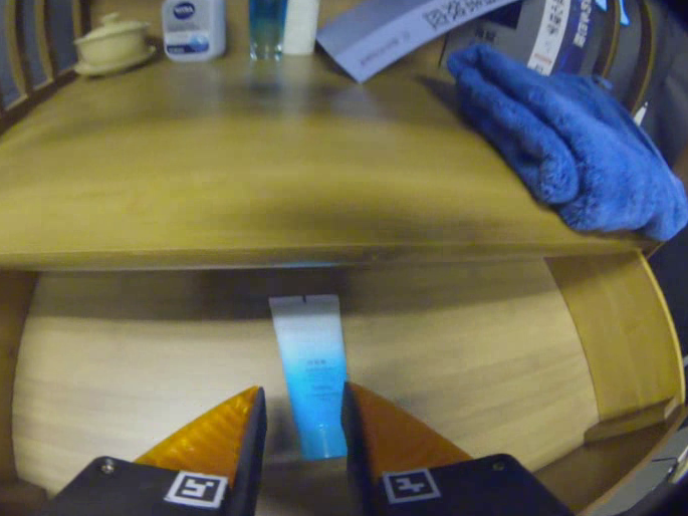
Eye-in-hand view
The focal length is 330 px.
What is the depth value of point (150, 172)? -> 129 mm
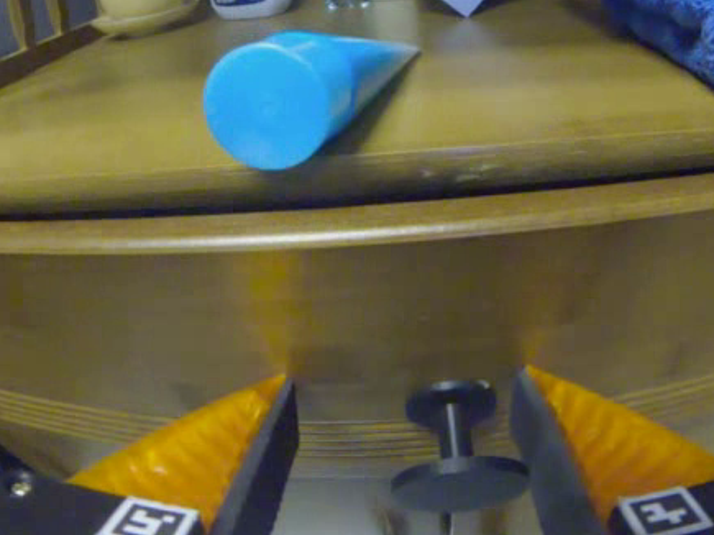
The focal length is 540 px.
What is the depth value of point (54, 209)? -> 143 mm
